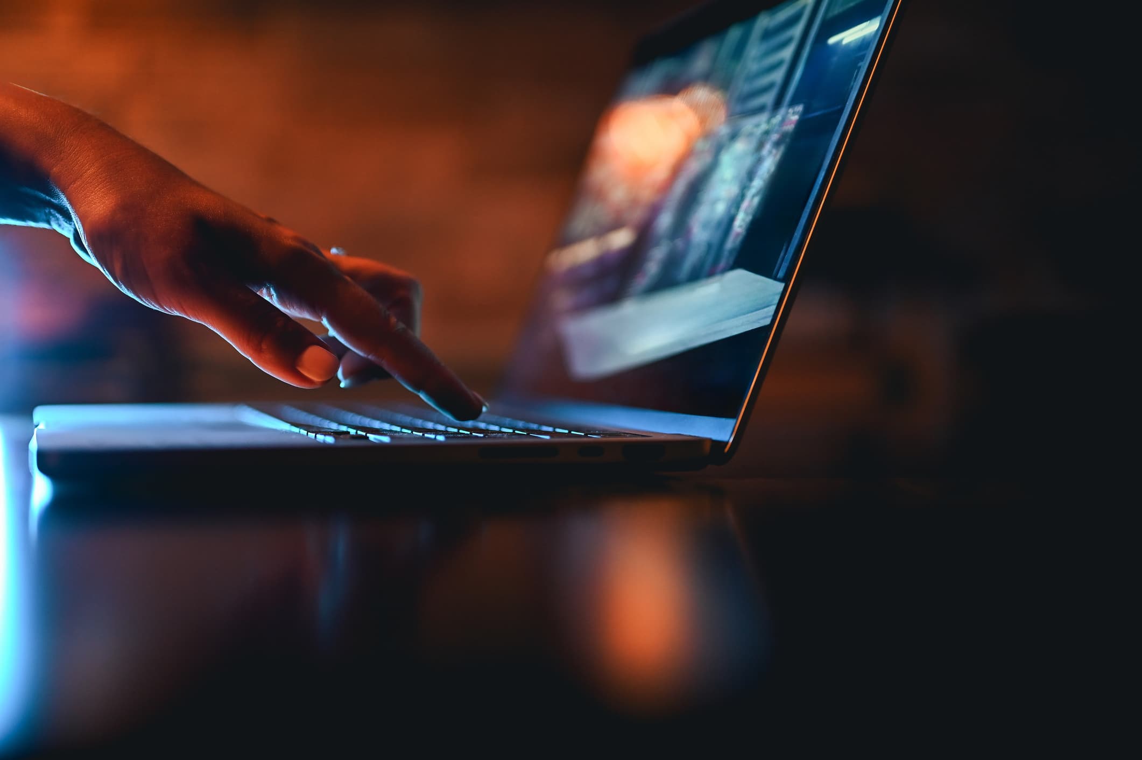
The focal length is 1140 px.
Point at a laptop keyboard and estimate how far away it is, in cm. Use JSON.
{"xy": [400, 424], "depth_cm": 36.2}
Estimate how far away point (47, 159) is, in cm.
33.9
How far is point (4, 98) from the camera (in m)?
0.353
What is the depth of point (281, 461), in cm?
28.5
